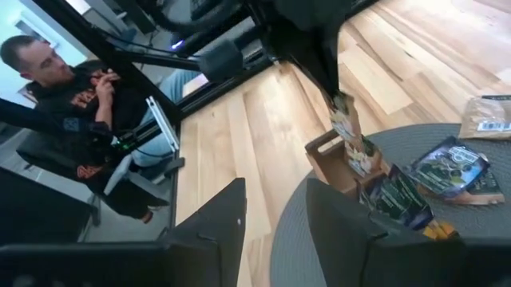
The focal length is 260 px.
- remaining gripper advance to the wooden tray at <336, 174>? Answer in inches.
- 9.5 in
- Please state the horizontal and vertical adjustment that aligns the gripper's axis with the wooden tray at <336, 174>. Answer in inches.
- 4.3 in to the right and 4.6 in down
